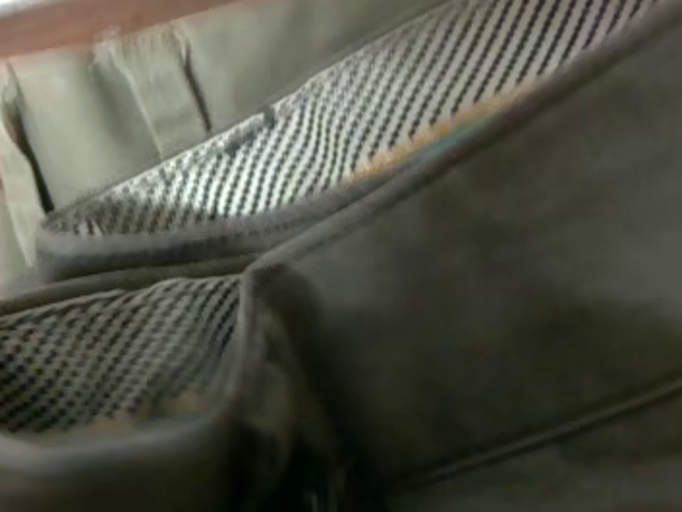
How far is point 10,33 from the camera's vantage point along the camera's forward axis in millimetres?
147

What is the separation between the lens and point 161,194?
0.132m

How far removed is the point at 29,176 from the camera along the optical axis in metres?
0.134

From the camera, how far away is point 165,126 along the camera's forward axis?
0.141 meters

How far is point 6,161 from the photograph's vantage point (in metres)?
0.134

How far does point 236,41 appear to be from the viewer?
146mm

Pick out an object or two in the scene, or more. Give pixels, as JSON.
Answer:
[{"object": "beige garment", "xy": [101, 91]}]

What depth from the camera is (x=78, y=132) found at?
139mm
